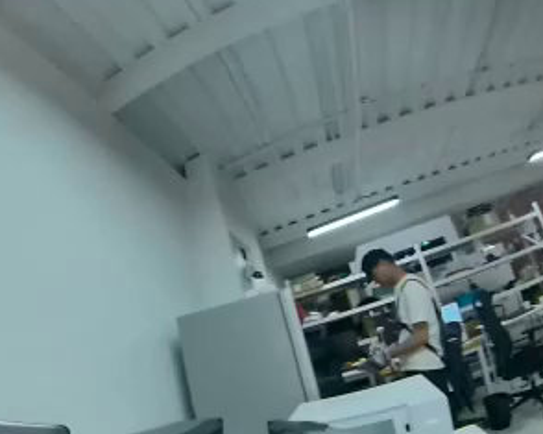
Measured from the camera, the point at (108, 200) is 4 feet away.
The range from the camera to the point at (272, 274) is 14 feet.
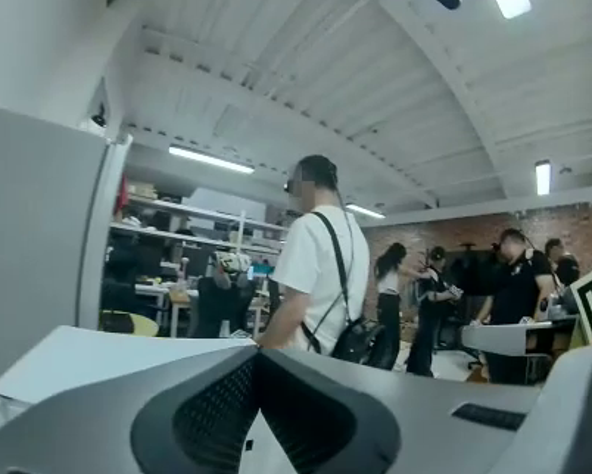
Measured from the camera, the point at (268, 31) is 4 feet away.
The range from the camera to the point at (414, 80) is 6 feet.
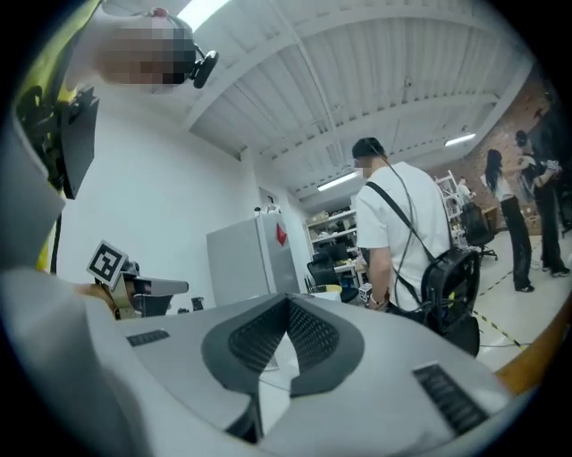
Measured from the camera, the point at (292, 240) is 8 feet away.
The range from the camera to the point at (343, 184) is 11 feet.
